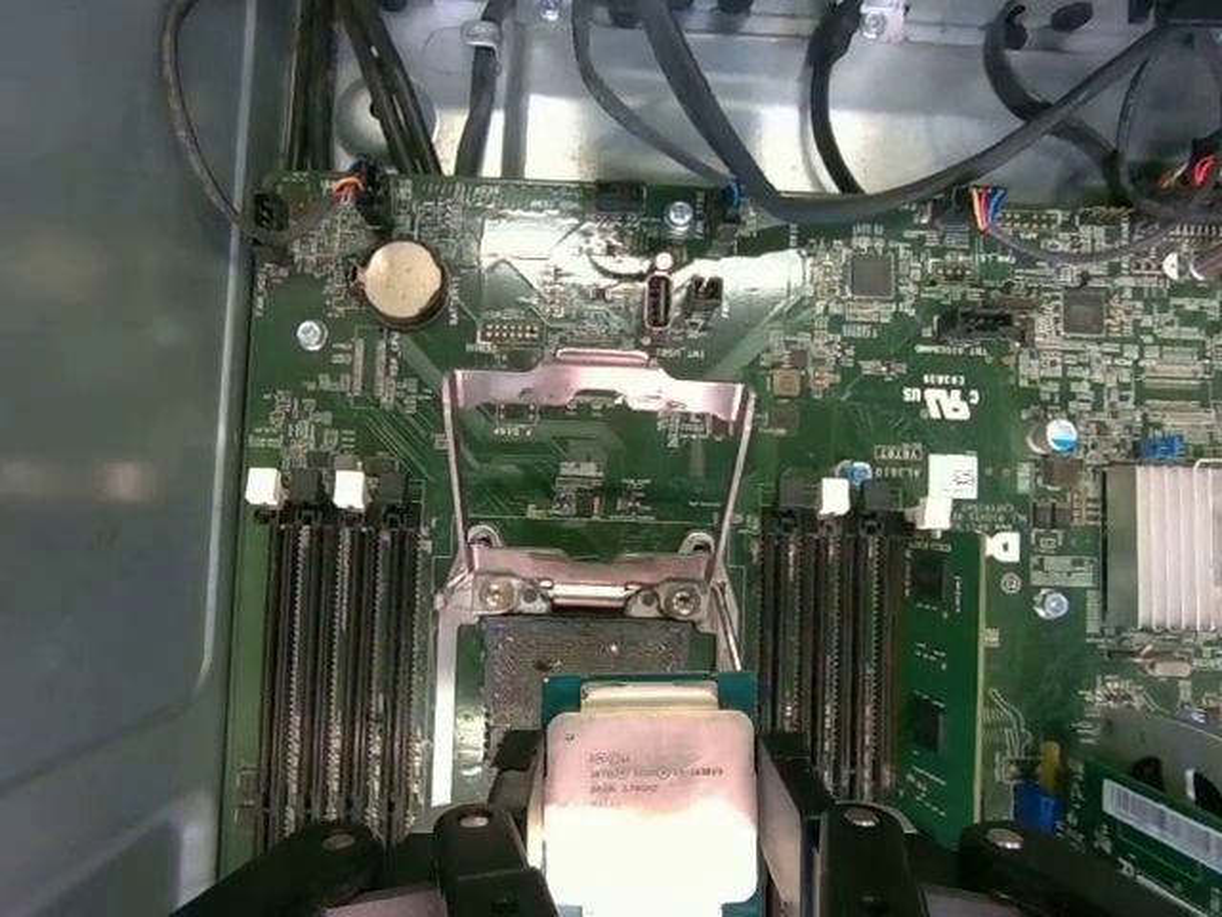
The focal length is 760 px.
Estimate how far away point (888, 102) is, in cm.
21.8
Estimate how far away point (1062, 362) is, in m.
0.20
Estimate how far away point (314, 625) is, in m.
0.19
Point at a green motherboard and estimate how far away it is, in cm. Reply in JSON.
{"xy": [948, 658], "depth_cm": 17.0}
